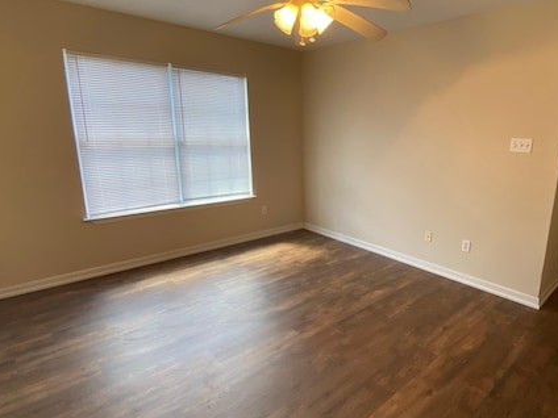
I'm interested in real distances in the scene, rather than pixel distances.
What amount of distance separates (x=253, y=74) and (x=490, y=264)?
3.34 m

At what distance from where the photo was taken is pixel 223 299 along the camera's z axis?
10.0 ft

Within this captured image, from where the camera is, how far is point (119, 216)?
3671 millimetres

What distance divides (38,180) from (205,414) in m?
2.53

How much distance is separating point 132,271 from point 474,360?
126 inches

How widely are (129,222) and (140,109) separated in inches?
44.4

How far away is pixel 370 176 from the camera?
3.92m

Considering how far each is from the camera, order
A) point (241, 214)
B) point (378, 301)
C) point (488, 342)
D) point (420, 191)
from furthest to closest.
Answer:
point (241, 214), point (420, 191), point (378, 301), point (488, 342)

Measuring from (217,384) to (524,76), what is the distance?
306cm

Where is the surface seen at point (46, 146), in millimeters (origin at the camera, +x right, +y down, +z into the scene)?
(-1914, -530, 3275)

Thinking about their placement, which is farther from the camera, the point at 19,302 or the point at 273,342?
the point at 19,302

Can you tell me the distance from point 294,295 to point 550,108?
2.53 metres

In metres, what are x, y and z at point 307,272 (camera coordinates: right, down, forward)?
(0.32, 0.65, 3.49)

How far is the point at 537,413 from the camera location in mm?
1592

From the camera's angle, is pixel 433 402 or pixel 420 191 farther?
pixel 420 191

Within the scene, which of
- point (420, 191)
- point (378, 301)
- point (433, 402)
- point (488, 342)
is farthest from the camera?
point (420, 191)

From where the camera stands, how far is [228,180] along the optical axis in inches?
171

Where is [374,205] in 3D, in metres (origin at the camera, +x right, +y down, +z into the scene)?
(1.15, -0.04, 3.92)

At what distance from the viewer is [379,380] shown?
6.39ft

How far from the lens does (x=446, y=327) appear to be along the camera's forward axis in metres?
2.39

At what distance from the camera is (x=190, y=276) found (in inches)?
140

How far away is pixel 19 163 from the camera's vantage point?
3.20 m

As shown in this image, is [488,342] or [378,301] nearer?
[488,342]
